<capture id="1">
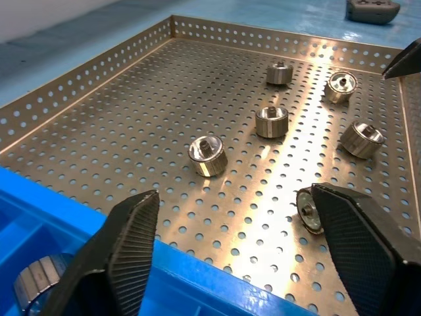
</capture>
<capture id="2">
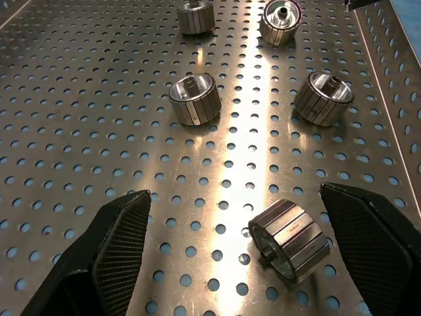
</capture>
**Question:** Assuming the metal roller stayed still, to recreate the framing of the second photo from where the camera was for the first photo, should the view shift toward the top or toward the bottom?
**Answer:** toward the bottom

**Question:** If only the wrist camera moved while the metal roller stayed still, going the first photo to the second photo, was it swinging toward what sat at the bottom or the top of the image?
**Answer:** the bottom

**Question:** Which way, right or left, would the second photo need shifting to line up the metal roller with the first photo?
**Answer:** left

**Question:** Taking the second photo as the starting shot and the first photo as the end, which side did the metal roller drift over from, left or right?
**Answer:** right

